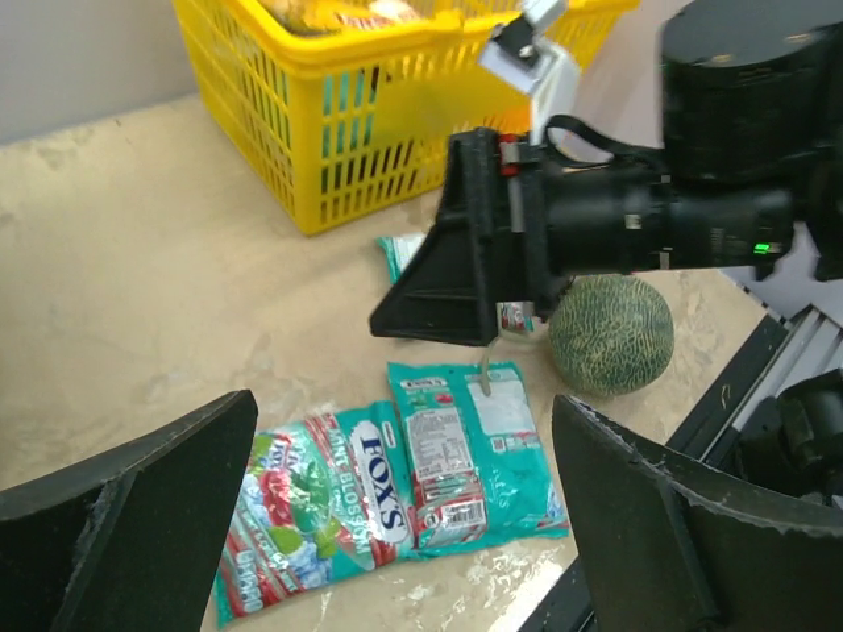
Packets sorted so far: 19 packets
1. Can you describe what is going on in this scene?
A black robot arm with a pointed gripper reaches over a beige tabletop where some teal packets are lying. A round greenish fruit with a netted skin sits to the right, and a yellow basket with items in it stands at the back. Two dark fingers of the camera's own gripper show at the bottom edge.
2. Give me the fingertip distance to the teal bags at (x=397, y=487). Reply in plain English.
My estimate: 30 cm.
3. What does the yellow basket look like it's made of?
It seems to be made of plastic.
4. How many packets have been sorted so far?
19 packets
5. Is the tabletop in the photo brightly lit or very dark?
Brightly lit
